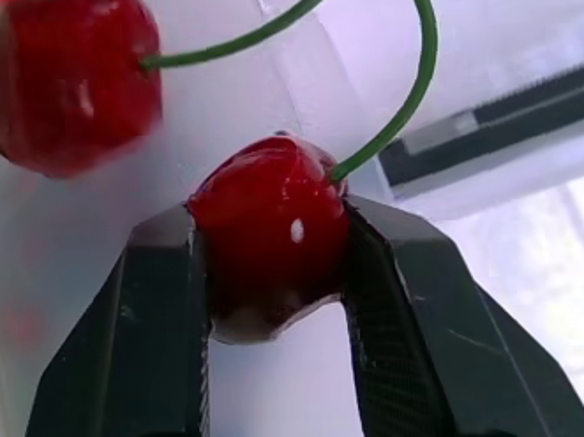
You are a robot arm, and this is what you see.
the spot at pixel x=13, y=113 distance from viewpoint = 4 inches
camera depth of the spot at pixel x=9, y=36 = 4 inches
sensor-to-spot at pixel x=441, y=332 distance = 3 inches
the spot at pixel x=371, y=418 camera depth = 3 inches
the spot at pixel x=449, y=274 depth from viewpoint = 3 inches
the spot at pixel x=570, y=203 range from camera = 31 inches
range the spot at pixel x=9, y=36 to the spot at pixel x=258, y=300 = 2 inches
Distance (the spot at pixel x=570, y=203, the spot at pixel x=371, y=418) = 30 inches
